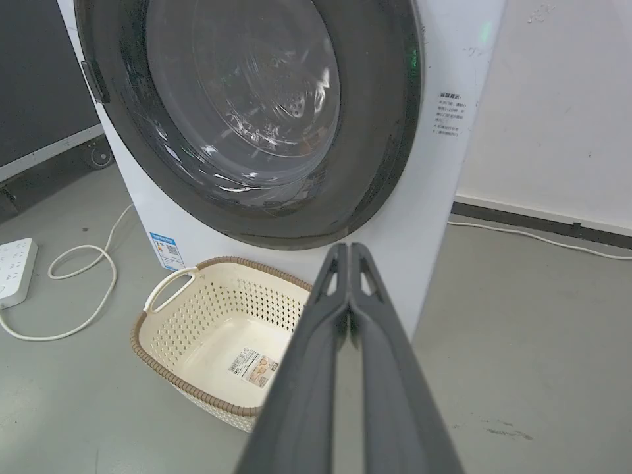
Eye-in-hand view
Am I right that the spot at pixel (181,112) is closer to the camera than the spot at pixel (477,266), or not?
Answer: Yes
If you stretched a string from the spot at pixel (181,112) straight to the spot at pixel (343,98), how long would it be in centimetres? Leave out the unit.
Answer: 30.0
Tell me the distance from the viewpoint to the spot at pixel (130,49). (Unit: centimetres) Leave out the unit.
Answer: 46.2
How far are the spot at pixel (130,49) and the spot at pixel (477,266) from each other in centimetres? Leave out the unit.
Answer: 85.2
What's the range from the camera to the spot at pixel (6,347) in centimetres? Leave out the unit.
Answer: 69.0
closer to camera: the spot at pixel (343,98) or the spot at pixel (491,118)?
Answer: spot at pixel (343,98)
